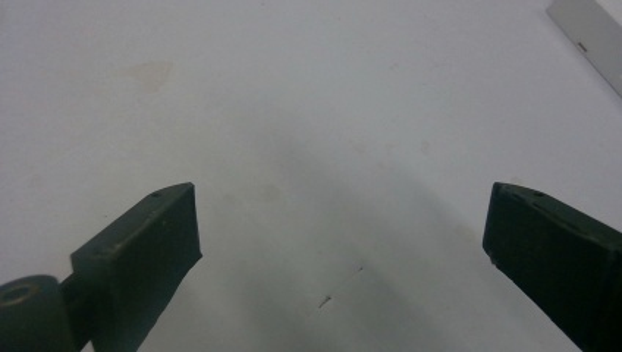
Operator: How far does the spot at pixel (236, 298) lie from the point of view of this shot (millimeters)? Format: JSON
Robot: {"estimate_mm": 120}
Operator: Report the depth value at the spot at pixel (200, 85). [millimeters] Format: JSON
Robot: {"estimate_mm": 161}
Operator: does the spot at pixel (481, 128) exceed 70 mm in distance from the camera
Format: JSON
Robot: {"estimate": true}
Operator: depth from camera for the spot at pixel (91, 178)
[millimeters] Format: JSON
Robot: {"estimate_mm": 135}
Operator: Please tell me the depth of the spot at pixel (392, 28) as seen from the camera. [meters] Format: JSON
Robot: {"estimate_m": 0.196}
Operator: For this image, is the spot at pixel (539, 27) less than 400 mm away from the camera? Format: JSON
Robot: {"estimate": true}
